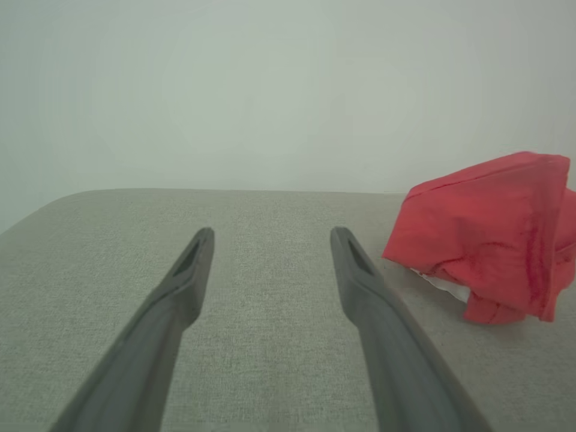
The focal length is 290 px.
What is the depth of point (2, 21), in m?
0.501
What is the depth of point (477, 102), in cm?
60.0
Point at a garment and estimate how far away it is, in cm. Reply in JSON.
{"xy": [497, 227], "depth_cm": 21.3}
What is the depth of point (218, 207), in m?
0.415
